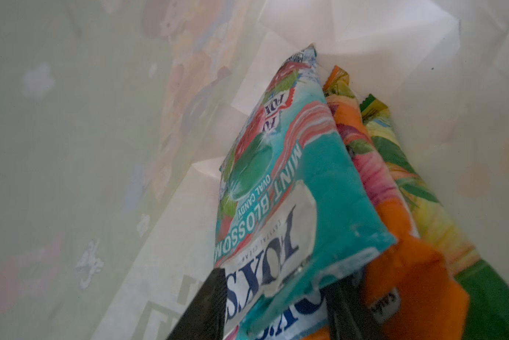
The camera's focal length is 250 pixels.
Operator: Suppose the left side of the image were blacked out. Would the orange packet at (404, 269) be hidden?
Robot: no
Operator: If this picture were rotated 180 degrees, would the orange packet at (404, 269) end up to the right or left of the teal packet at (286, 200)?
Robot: left
